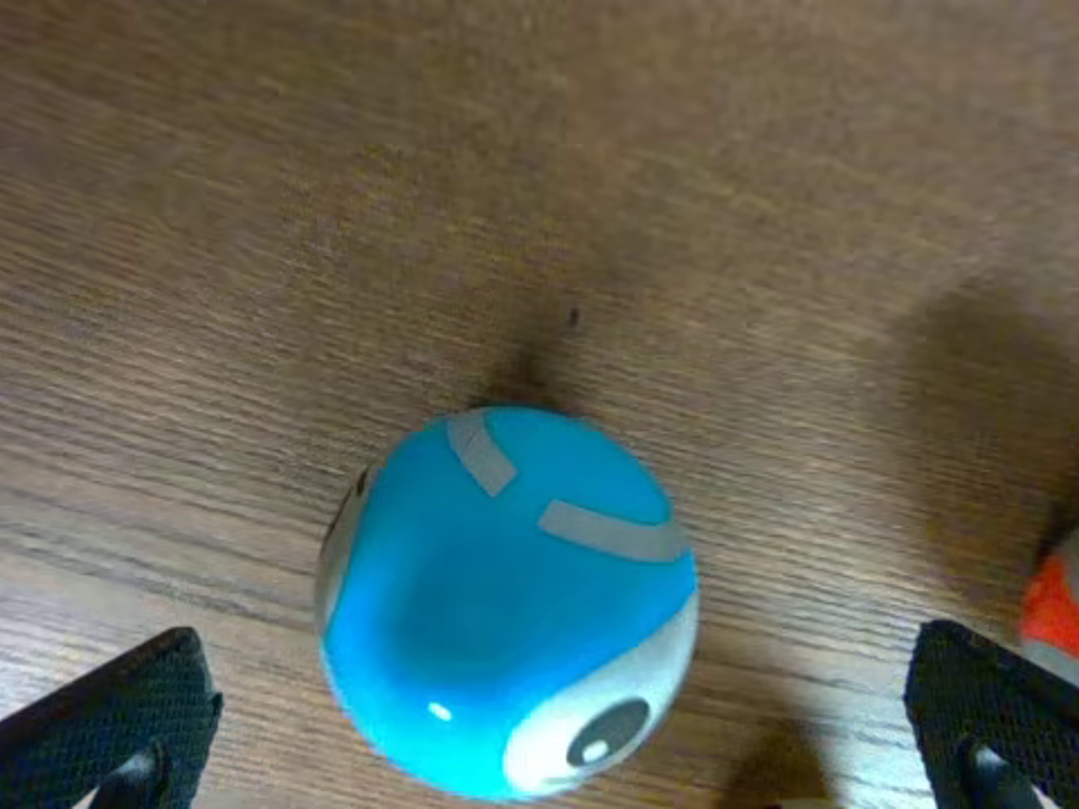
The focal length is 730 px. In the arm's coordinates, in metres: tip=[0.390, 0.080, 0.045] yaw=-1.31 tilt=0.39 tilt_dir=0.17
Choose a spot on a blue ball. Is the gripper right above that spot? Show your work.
Blue ball: pixel (509, 565)
Spot straight below the gripper: (561, 664)
Gap right in the picture ≈ -0.007 m
Gap up in the picture ≈ 0.012 m
Picture right, in the arm's axes = (cos(yaw), sin(yaw)) = (cos(-1.31), sin(-1.31)) = (0.258, -0.966)
Picture up, in the arm's axes = (-sin(yaw), cos(yaw)) = (0.966, 0.258)
Move = gap right · picture right + gap up · picture up = -0.007 · (0.258, -0.966) + 0.012 · (0.966, 0.258) = (0.010, 0.010) m
Goal = tip + move = (0.390, 0.080) + (0.010, 0.010) = (0.400, 0.090) m
Length of the move = √(0.010² + 0.010²) = 0.014 m
Lined up (within 0.02 m)? 0.014 < 0.02, so yes
